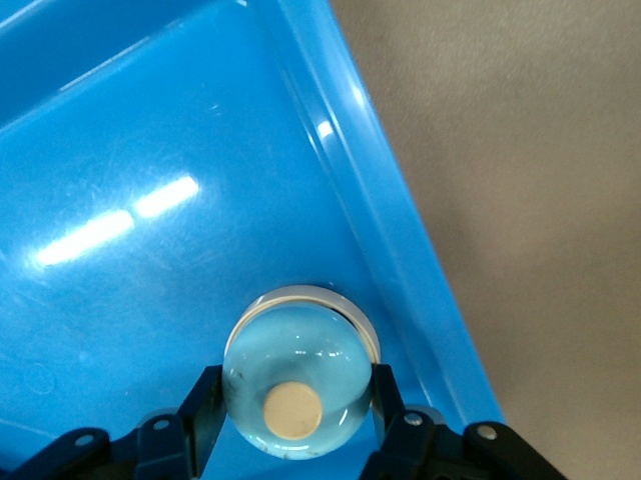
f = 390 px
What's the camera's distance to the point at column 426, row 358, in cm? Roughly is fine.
14 cm
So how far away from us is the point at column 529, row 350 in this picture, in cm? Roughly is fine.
16 cm
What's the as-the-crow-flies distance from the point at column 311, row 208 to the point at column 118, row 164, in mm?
84 mm
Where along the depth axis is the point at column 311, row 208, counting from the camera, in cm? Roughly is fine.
16 cm
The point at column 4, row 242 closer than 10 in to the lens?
Yes
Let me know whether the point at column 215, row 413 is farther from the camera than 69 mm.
Yes
